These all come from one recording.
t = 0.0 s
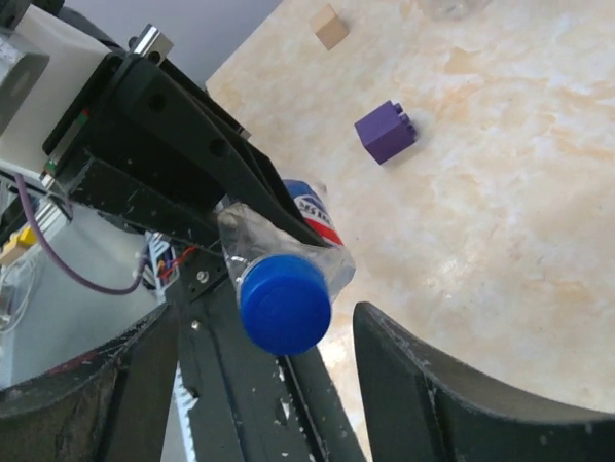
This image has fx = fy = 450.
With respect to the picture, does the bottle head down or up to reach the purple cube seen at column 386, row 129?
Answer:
up
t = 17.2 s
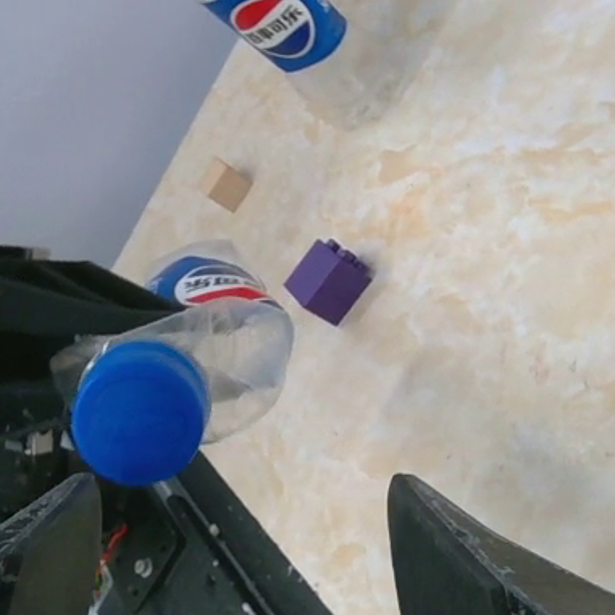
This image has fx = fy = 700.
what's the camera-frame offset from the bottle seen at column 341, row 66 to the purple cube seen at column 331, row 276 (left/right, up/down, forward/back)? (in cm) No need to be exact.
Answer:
1 left, 14 down, 3 back
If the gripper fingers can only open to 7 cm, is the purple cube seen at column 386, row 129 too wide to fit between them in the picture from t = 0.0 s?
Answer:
nope
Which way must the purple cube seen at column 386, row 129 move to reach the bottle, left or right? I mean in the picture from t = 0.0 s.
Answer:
left
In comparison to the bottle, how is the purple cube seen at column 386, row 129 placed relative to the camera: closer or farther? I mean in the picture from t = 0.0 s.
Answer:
farther
